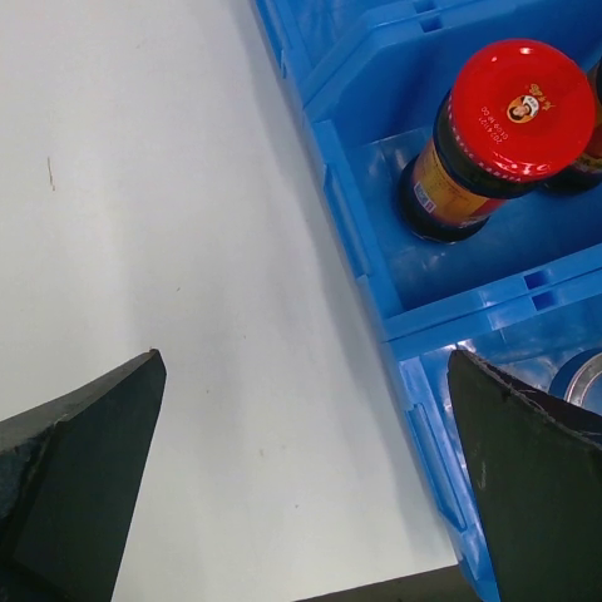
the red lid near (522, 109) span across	6.5cm
